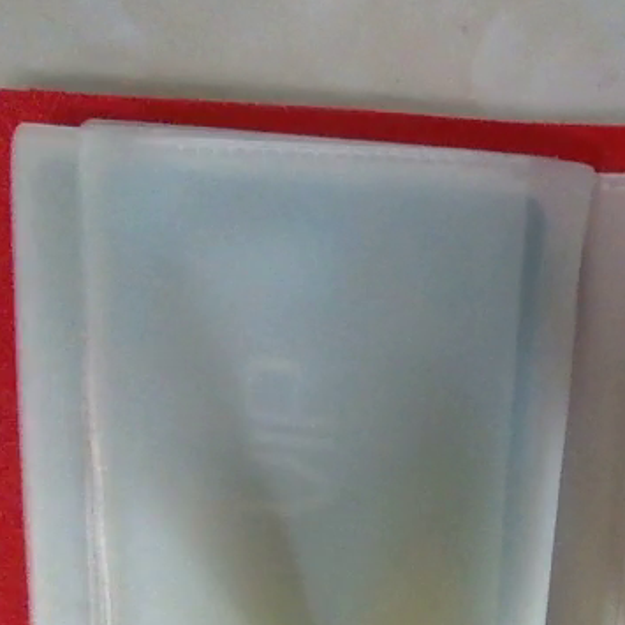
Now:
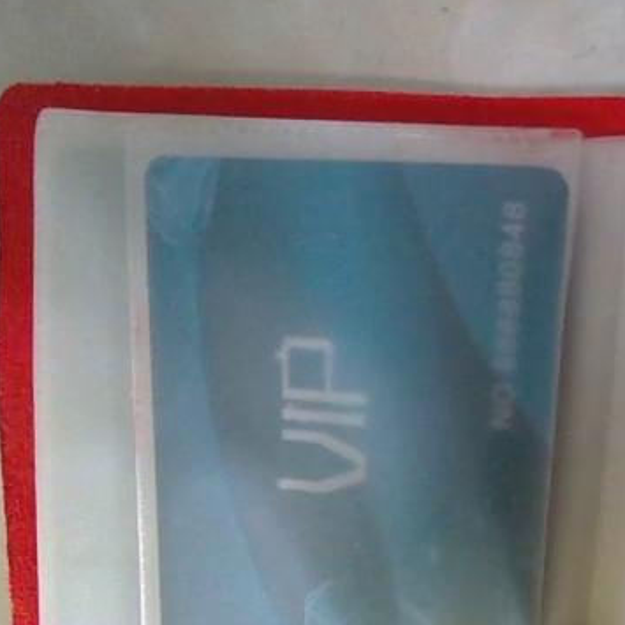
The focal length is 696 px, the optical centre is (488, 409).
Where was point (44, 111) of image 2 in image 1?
[20, 123]
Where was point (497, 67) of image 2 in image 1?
[519, 92]
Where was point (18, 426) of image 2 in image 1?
out of view
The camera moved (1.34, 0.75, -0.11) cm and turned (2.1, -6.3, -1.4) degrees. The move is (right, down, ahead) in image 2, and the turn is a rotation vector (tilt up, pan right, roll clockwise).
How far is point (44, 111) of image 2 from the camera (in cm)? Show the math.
Same point in image 1: (20, 123)
Lens distortion: too large to triangulate
Estimated depth ≈ 10.0 cm
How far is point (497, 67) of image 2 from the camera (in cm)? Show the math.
Same point in image 1: (519, 92)
Lens distortion: small
Corrected for the turn = (519, 92) rotated by (-2.1, 6.3, 1.4) degrees = (603, 121)
Parallax in x = 603 − 497 = 106 px
Pixels from centre = 603 − 488 = 115 px
Depth = (focal length × move right − pixels from centre × move ahead) / parallax = (696 × 1.34 − 115 × (-0.11)) / 106 = (932.64 − (-12.65)) / 106 = 945.29 / 106 = 8.9 cm
